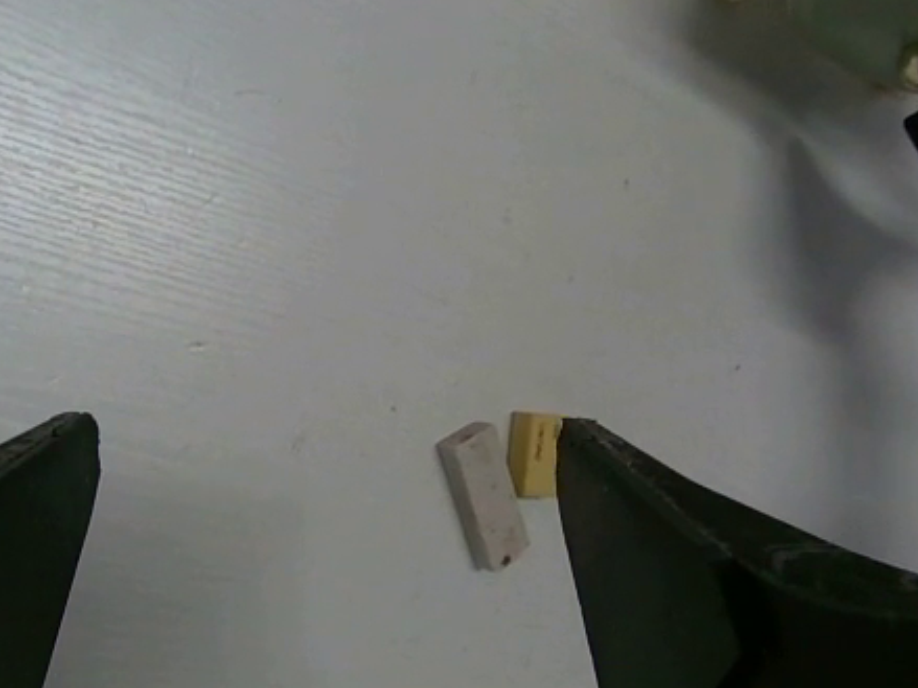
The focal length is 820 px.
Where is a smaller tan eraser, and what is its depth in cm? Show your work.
Position in the image: (536, 454)
Edge pixels: (535, 413), (535, 498)
Apparent size = 498 - 413 = 85 px
Real size ≈ 3.3 cm
Depth = focal length · real size / apparent size = 820 · 3.3 / 85 = 31.8 cm
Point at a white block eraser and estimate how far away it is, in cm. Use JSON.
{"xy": [484, 498], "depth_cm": 30.6}
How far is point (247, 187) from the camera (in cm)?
26.5
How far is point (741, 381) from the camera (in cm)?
39.9
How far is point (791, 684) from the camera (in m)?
0.069
